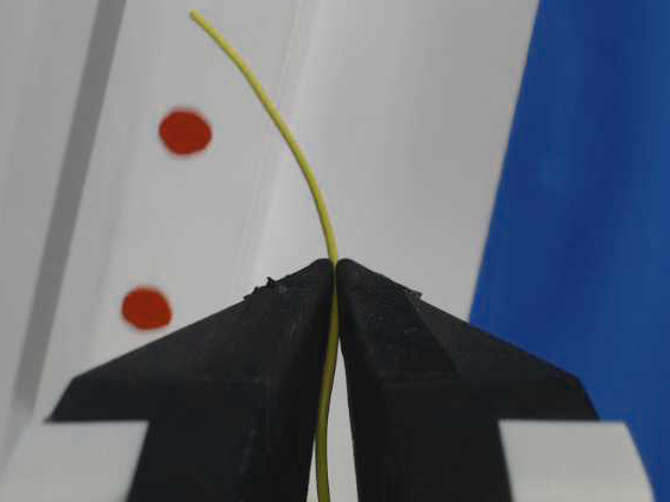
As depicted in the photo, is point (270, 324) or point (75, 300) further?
point (75, 300)

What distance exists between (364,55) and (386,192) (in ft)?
0.167

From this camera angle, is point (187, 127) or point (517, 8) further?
point (517, 8)

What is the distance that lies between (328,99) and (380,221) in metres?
0.049

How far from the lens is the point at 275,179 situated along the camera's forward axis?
0.896ft

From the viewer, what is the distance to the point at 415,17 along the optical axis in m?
0.278

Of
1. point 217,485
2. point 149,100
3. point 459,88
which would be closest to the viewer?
point 217,485

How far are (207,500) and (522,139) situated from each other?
246mm

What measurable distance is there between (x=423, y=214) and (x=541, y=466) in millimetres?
217

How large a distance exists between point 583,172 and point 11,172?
0.689 ft

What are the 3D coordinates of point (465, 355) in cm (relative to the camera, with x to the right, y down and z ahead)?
(1.5, 1.2, 8.8)

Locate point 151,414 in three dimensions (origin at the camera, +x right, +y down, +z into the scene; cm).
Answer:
(-1.7, 1.5, 7.1)

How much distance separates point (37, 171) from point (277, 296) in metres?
0.176

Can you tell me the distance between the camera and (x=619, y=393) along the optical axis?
29.3 cm

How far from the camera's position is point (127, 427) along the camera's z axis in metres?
0.070

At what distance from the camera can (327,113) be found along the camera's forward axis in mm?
275

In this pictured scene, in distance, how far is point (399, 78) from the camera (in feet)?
0.912

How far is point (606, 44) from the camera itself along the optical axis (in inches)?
11.29

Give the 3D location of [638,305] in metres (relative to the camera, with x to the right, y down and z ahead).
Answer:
(0.117, 0.021, 0.292)

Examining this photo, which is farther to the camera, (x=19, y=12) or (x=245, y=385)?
(x=19, y=12)

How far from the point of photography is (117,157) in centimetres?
24.7

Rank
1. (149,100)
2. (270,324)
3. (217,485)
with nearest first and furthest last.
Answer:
(217,485)
(270,324)
(149,100)

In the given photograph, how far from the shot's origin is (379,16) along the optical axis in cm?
27.6
